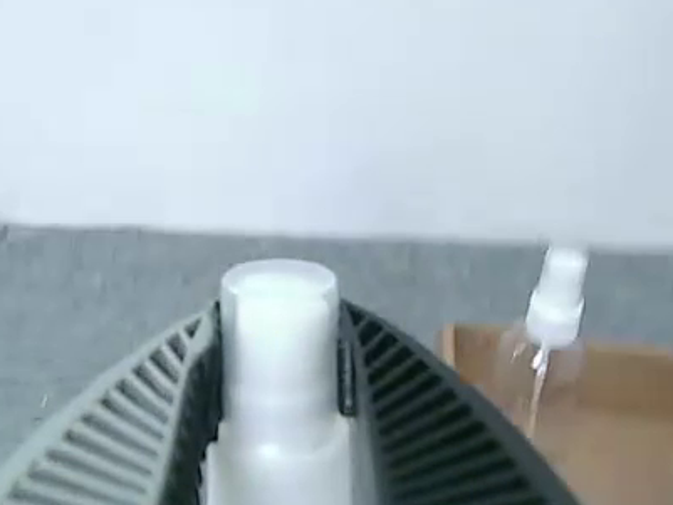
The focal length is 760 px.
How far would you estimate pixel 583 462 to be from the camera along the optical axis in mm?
440

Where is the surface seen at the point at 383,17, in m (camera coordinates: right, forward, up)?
(0.034, 0.534, 0.169)

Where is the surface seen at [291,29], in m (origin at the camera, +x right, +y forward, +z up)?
(-0.033, 0.544, 0.163)

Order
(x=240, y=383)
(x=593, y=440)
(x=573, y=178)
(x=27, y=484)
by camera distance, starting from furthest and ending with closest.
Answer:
(x=573, y=178) > (x=593, y=440) > (x=240, y=383) > (x=27, y=484)

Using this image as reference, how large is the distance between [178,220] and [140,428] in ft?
1.86

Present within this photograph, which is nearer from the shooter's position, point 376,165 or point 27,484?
point 27,484

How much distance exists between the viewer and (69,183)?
640 millimetres

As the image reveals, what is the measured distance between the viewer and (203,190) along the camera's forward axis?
642 mm

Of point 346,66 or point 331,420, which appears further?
point 346,66

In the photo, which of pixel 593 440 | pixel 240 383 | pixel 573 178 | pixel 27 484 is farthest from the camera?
pixel 573 178

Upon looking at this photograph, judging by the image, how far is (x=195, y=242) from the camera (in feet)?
1.91

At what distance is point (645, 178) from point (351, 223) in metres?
0.24

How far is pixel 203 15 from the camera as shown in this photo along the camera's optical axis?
1.766 ft

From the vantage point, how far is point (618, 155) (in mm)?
611

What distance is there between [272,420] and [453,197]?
0.53 metres

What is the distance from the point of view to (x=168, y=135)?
613 millimetres

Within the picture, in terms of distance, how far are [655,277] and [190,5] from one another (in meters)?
0.41

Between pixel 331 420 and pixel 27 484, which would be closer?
pixel 27 484

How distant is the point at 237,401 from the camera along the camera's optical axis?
13.2cm

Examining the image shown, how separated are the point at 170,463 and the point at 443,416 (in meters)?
0.03

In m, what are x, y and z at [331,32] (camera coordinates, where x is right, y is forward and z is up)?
(-0.004, 0.545, 0.161)

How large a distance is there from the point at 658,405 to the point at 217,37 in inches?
15.23

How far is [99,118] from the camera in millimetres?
606
